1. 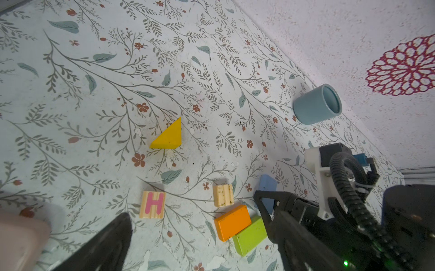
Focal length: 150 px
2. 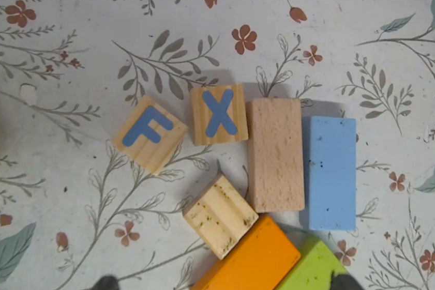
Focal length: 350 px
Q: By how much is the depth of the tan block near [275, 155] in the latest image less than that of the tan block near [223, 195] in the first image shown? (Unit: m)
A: 0.042
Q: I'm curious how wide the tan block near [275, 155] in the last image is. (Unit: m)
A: 0.032
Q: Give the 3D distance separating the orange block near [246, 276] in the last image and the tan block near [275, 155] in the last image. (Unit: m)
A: 0.062
